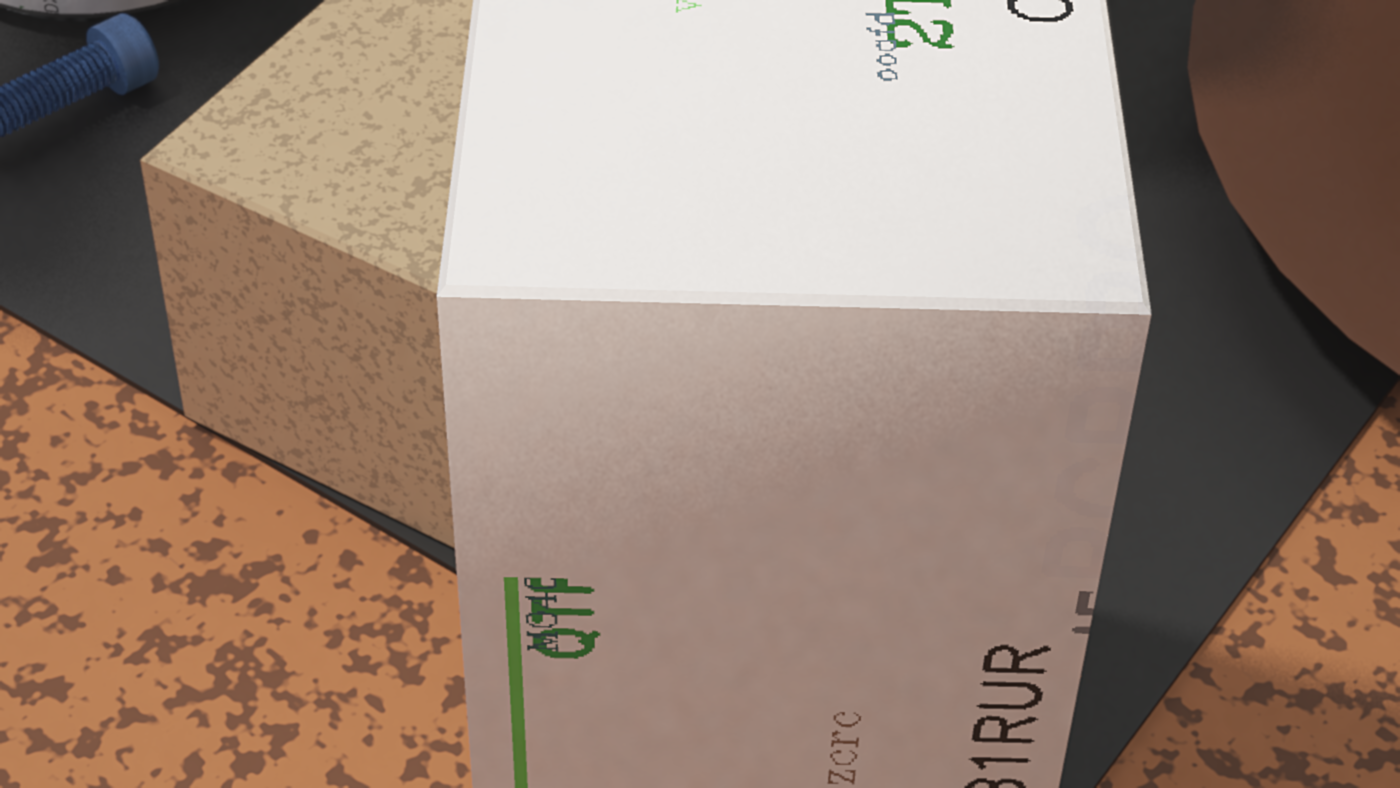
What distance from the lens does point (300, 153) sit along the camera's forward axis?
14.52 inches

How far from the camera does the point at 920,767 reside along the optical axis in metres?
0.299

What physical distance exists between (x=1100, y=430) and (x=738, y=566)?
0.041 metres

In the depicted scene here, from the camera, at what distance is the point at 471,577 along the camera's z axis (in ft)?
0.907

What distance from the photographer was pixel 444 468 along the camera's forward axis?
37.6 centimetres

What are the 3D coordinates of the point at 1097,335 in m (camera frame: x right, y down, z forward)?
(0.037, -0.005, 0.250)

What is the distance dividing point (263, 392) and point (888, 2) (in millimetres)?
145

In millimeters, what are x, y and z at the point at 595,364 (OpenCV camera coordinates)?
(-10, -3, 253)

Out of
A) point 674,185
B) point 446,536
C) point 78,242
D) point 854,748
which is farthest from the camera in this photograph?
point 78,242

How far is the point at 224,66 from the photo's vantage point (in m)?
0.465

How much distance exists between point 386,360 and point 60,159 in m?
0.108

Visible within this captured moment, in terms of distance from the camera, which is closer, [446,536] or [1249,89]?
[446,536]

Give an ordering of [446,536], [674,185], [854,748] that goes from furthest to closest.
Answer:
[446,536] → [854,748] → [674,185]

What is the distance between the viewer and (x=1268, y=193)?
0.424m

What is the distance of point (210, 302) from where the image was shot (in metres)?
0.382

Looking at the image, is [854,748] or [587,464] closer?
[587,464]

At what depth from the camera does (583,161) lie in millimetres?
260

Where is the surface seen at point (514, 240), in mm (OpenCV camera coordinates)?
(-18, -14, 252)

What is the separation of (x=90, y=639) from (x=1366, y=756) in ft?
0.588

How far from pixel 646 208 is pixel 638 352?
1.4 cm

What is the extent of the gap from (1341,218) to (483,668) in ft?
0.638

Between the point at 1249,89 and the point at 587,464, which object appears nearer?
the point at 587,464

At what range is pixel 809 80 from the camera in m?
0.269
